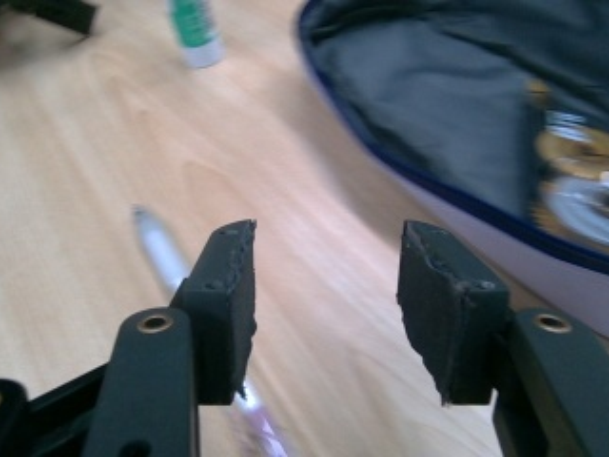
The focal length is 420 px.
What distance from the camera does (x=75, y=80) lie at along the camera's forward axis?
0.274 meters

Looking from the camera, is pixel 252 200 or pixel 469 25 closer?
pixel 252 200

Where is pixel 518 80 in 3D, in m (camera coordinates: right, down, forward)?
(0.107, -0.074, 0.208)

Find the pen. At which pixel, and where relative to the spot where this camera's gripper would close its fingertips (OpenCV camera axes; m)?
(162, 250), offset (-0.067, 0.003, 0.065)

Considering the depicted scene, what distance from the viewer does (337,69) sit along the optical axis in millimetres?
214

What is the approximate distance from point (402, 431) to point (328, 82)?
5.56 inches

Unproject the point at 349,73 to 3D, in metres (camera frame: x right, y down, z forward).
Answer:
(0.023, -0.080, 0.214)

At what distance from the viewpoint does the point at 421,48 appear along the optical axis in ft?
0.757

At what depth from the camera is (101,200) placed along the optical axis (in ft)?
0.676

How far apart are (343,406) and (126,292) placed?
0.331ft

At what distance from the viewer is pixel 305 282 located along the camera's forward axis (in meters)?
0.167

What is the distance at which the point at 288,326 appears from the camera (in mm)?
157

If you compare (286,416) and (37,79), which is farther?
(37,79)

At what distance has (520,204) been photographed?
0.163 metres

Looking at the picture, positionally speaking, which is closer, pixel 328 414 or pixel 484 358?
pixel 484 358

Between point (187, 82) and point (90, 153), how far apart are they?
7.3 cm

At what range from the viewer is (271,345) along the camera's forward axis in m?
0.153

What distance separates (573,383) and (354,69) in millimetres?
193
